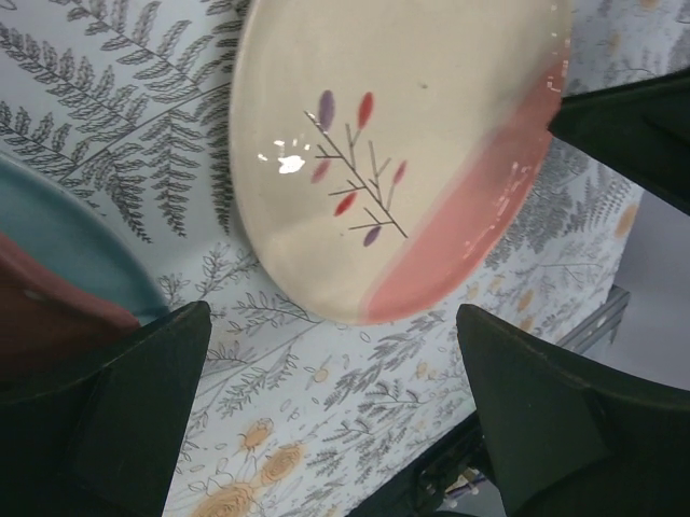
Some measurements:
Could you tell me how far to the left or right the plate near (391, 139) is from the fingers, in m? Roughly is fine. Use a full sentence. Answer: The left/right displacement of the plate near (391, 139) relative to the tool tip is 0.03 m to the right.
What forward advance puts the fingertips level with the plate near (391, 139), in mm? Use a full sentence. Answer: For the fingertips to be even with the plate near (391, 139), the arm must advance 86 mm.
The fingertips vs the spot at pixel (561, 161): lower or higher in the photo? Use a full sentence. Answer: In the photo, the fingertips appear lower than the spot at pixel (561, 161).
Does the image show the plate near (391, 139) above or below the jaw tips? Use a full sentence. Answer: The plate near (391, 139) appears above the jaw tips in the image.
